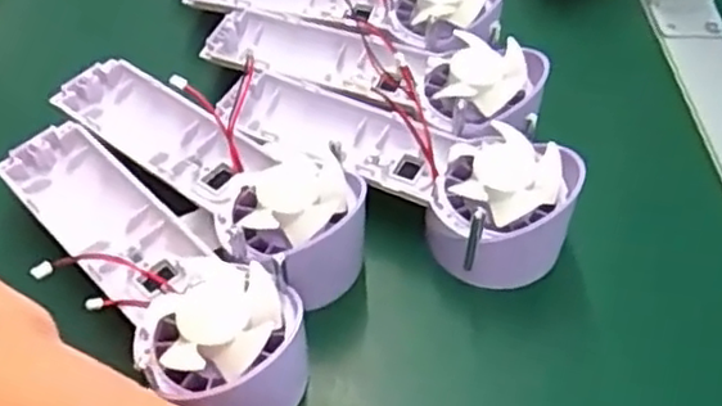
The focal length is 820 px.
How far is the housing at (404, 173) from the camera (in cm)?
37.9
